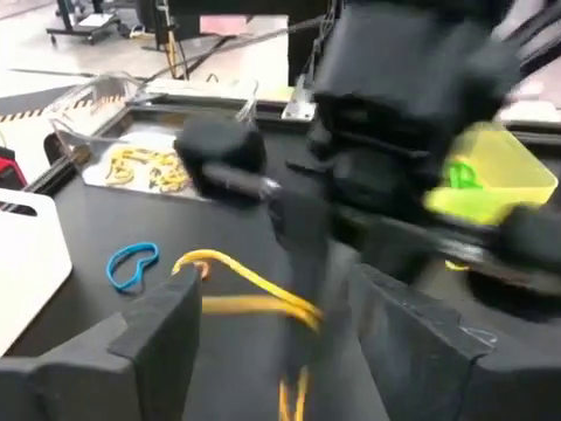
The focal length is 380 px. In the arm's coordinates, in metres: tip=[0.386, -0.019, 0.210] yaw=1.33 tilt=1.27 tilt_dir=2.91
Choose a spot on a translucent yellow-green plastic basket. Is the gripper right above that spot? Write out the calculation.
Translucent yellow-green plastic basket: at (528, 191)
Where the gripper would land: below the image
Error right in the image ≈ 0.271 m
Error up in the image ≈ 0.238 m
Image right, in the arm's axes = (cos(yaw), sin(yaw)) = (cos(1.33), sin(1.33)) = (0.238, 0.971)
Image up, in the arm's axes = (-sin(yaw), cos(yaw)) = (-0.971, 0.238)
Move = error right × image right + error up × image up = 0.271 × (0.238, 0.971) + 0.238 × (-0.971, 0.238) = (-0.167, 0.320) m
Goal = tip + move = (0.386, -0.019) + (-0.167, 0.320) = (0.219, 0.301) m
Distance to move = √((-0.167)² + 0.320²) = 0.361 m
Lined up (within 0.02 m)? 0.361 ≥ 0.02, so no
